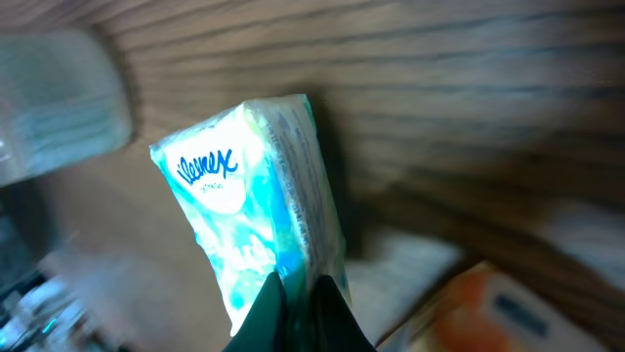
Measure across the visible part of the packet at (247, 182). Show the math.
Actual size: about 5.2 cm
Endpoints: (223, 111), (292, 308)
Size in the image = sqrt((292 - 223)^2 + (308 - 111)^2) = 209 px
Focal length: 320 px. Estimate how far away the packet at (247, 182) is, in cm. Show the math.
Depth = focal length * actual size / size in the image = 320 * 5.2 / 209 = 8.0 cm
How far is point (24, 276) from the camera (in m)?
0.402
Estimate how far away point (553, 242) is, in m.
0.074
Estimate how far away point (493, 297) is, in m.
0.080
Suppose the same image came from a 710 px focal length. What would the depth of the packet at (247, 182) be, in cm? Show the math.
Depth = focal length * actual size / size in the image = 710 * 5.2 / 209 = 17.7 cm
